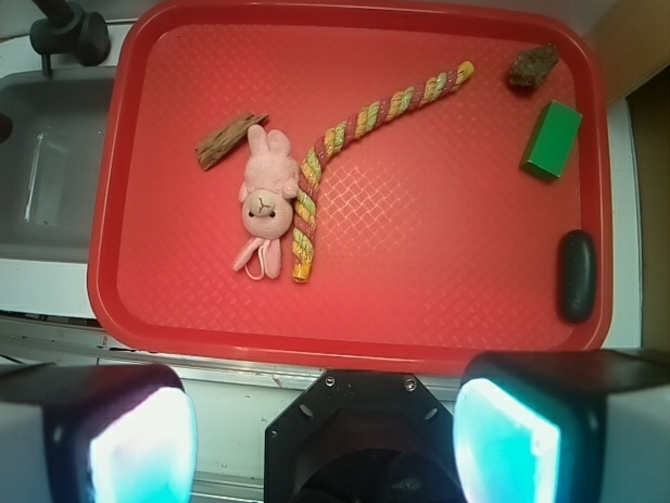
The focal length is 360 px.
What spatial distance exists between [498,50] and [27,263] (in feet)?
1.475

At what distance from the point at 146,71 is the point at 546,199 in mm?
358

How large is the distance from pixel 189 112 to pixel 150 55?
0.069m

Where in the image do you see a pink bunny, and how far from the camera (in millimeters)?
(265,198), 255 millimeters

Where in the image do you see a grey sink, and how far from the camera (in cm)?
(43, 170), 28.5 cm

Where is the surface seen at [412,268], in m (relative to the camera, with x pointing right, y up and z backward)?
(0.061, -0.014, -0.285)

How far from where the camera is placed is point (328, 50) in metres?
0.304

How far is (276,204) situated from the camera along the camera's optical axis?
25.6 centimetres

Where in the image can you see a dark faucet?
(64,29)

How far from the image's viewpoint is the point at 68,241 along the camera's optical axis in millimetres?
280

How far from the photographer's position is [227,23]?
30.4 cm

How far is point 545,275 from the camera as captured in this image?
28.9cm

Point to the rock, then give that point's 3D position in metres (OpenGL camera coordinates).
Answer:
(533, 66), at (0.163, 0.151, -0.289)

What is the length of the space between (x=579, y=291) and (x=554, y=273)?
26mm

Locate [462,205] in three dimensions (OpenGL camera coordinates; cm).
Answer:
(10.2, 3.7, -29.3)

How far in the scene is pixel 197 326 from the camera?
27.4 cm

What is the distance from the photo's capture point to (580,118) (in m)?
0.293

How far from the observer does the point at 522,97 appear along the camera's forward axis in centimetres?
30.7

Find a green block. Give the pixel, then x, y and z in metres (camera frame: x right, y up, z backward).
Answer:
(554,139), at (0.178, 0.090, -0.289)

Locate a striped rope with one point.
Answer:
(357, 128)
